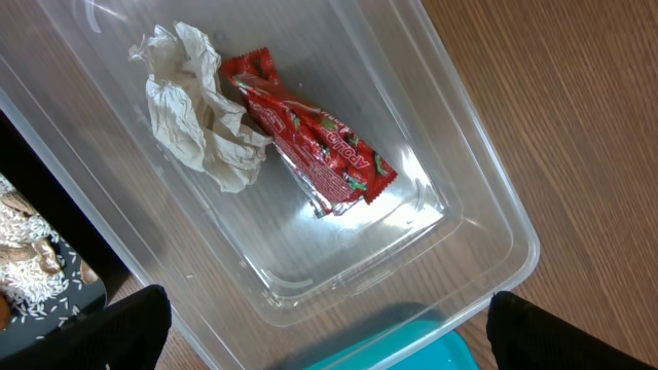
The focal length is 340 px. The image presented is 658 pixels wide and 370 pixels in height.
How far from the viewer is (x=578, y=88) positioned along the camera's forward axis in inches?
10.64

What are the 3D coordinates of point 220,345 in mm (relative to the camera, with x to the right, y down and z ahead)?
(-98, 141, 294)

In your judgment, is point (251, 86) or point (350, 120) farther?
point (350, 120)

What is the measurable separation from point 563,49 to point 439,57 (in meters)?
0.103

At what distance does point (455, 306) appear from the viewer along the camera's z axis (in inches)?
11.62

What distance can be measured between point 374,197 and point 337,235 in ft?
0.213

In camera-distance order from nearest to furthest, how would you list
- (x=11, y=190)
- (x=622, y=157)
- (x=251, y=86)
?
(x=251, y=86) → (x=11, y=190) → (x=622, y=157)

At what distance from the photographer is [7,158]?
0.240 meters

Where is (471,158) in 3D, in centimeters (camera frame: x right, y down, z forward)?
(11.6, -2.2, 27.4)

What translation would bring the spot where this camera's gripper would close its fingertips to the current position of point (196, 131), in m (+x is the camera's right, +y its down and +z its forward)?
(-0.084, -0.068, 0.115)

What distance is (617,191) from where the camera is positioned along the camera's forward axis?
0.288 m

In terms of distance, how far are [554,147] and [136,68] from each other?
0.341m

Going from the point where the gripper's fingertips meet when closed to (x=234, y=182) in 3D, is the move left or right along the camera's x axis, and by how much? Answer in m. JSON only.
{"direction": "left", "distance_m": 0.068}

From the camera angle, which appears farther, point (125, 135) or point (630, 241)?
point (630, 241)

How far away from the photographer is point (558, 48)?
10.39 inches

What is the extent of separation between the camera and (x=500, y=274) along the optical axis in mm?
295

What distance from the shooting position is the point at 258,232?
27.7 cm

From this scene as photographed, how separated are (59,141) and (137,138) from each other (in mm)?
60

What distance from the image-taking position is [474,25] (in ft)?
0.844

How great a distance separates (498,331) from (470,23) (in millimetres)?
243

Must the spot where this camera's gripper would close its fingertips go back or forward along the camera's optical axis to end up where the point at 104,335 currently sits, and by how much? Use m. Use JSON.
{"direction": "back", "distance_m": 0.027}

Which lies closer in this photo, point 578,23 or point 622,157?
point 578,23

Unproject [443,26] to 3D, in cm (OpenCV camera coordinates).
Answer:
(8.7, -12.4, 25.6)

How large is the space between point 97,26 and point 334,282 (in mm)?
270

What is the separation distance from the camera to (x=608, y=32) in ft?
0.864

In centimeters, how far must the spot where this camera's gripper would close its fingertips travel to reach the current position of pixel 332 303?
20.8

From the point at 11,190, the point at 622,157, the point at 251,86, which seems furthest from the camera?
the point at 622,157
